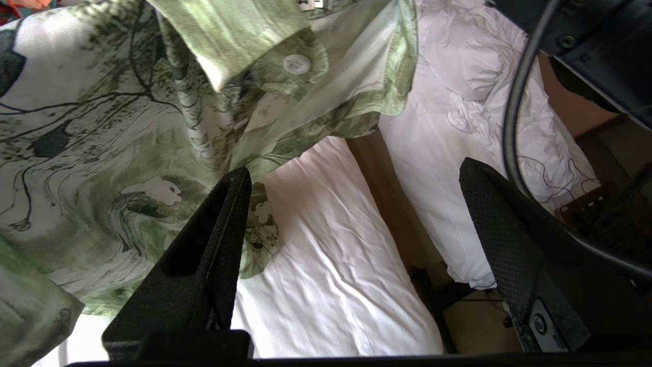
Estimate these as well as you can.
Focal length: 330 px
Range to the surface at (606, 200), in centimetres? 107.0 centimetres
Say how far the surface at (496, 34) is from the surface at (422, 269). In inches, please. 42.3 inches
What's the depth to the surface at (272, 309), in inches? 24.3 inches
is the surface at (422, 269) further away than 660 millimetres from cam yes
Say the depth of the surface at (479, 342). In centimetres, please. 152.1 centimetres
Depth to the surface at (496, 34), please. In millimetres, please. 1236 millimetres
